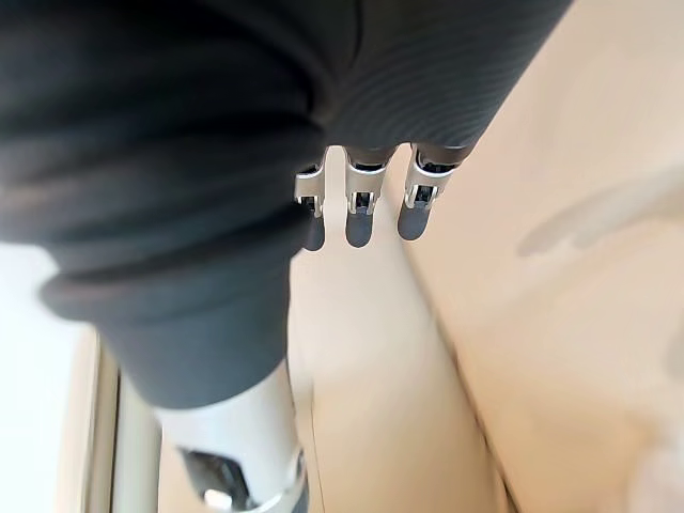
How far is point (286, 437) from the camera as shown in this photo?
8.6 cm

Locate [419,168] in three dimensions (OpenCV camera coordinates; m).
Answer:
(0.037, -0.044, 0.139)

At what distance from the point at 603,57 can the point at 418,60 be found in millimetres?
232

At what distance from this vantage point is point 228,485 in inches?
3.16

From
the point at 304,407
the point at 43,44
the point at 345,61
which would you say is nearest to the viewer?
the point at 43,44

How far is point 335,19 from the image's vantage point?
0.051 meters

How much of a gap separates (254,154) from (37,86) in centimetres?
2.7

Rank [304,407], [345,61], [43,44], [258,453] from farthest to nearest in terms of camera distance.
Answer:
[304,407] → [258,453] → [345,61] → [43,44]

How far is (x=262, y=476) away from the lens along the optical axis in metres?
0.082

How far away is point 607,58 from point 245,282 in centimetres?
27.5

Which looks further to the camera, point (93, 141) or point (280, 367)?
point (280, 367)

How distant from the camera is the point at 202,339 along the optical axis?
62 mm

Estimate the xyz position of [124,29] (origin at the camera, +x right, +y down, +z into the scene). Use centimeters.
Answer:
(-2.5, -2.8, 3.7)

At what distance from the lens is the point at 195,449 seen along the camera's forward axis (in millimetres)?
77

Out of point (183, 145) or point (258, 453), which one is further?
point (258, 453)

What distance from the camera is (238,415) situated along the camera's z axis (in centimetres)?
7.4

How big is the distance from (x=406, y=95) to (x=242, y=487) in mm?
102

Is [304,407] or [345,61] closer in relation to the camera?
[345,61]

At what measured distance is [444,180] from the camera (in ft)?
0.469

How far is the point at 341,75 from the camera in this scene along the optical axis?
0.202 ft

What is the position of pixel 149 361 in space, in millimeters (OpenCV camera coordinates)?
(-36, 18, 64)

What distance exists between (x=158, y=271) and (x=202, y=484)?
0.060 meters

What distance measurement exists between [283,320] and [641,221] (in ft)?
0.857
